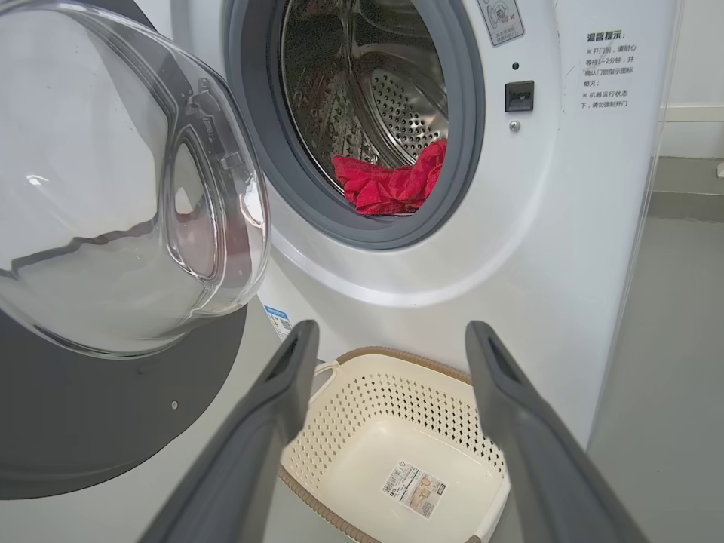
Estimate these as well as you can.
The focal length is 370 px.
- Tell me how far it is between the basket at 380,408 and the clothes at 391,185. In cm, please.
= 36.1
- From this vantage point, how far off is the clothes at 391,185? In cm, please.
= 52.4
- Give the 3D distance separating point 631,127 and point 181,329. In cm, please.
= 38.6
